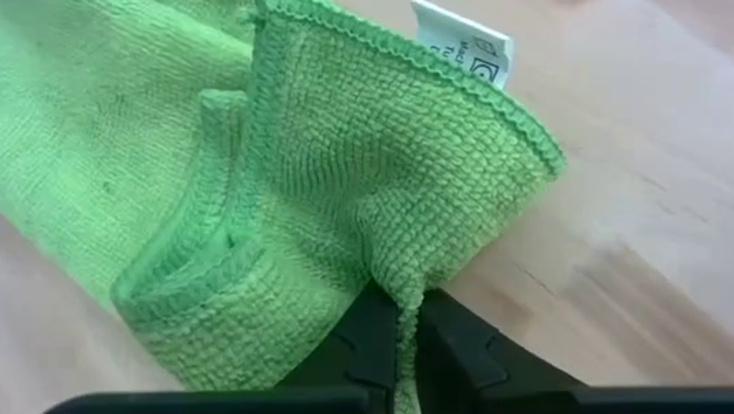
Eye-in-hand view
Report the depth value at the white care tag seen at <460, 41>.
The depth is 99 mm.

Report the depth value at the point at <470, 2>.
The depth is 115 mm.

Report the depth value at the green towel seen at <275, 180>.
The depth is 112 mm.

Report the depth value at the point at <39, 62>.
The depth is 145 mm.

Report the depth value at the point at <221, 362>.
The depth is 106 mm.

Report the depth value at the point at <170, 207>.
The depth is 130 mm.

